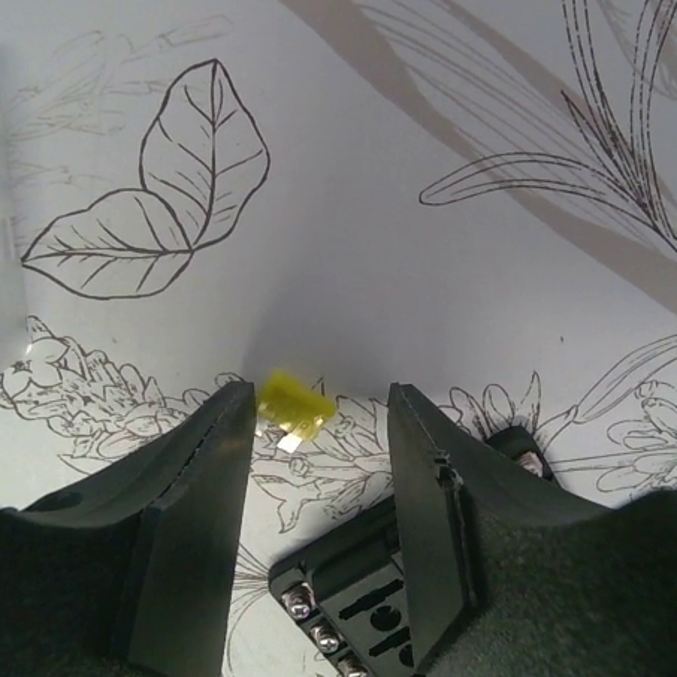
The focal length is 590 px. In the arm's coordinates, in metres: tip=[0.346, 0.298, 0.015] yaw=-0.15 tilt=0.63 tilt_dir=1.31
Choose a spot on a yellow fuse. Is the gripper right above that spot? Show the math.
Yellow fuse: at (290, 405)
Going straight down, the gripper lands at: (307, 392)
Offset right in the image ≈ -0.004 m
Offset up in the image ≈ -0.003 m
Image right, in the arm's axes = (cos(yaw), sin(yaw)) = (cos(-0.15), sin(-0.15)) = (0.989, -0.149)
Image up, in the arm's axes = (-sin(yaw), cos(yaw)) = (0.149, 0.989)
Move = offset right · image right + offset up · image up = -0.004 · (0.989, -0.149) + (-0.003) · (0.149, 0.989) = (-0.004, -0.002) m
New position = tip + move = (0.346, 0.298) + (-0.004, -0.002) = (0.342, 0.296) m
Length of the move = √((-0.004)² + (-0.002)²) = 0.004 m
Lined up (within 0.02 m)? 0.004 < 0.02, so yes
